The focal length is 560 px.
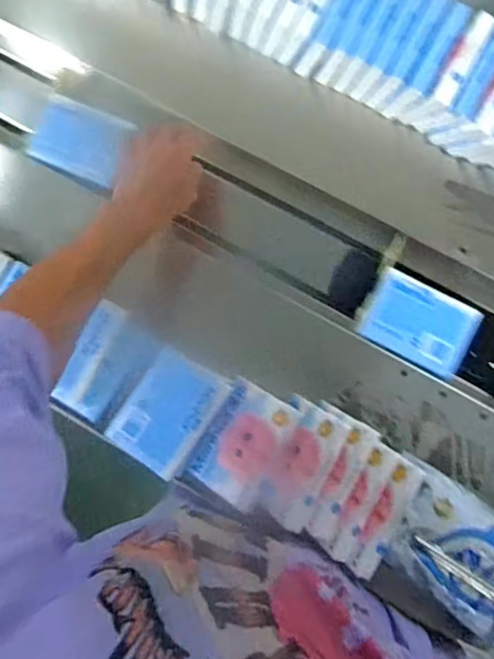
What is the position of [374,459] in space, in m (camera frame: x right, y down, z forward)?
(0.126, 0.127, 0.551)

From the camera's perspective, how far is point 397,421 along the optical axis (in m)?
0.625

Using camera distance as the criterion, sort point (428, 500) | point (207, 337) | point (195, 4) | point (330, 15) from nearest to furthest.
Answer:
point (428, 500)
point (330, 15)
point (195, 4)
point (207, 337)

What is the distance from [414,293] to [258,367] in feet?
0.775

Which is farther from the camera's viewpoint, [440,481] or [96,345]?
[96,345]

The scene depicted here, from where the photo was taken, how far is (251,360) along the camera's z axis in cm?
76.0

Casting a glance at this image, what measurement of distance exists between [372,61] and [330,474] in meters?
0.444

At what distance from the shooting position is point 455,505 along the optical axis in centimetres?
53.6

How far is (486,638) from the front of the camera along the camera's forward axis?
51.8 cm

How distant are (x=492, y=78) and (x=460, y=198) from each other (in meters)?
0.140

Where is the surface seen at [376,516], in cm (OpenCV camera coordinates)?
(12.5, 17.9, 54.3)

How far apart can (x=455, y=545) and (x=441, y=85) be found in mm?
474

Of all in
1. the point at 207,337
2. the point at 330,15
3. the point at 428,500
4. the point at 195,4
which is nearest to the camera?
the point at 428,500

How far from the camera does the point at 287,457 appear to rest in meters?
0.574

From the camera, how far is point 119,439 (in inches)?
24.19

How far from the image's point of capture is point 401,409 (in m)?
0.628

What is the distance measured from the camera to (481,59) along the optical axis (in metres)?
0.581

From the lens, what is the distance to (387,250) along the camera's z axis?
2.148 ft

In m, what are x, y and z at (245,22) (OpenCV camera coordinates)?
(-0.002, -0.369, 0.646)

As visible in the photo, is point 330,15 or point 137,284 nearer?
point 330,15

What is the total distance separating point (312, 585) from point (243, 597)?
6.9cm

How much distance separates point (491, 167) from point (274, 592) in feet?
1.741

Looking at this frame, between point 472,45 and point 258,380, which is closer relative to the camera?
point 472,45
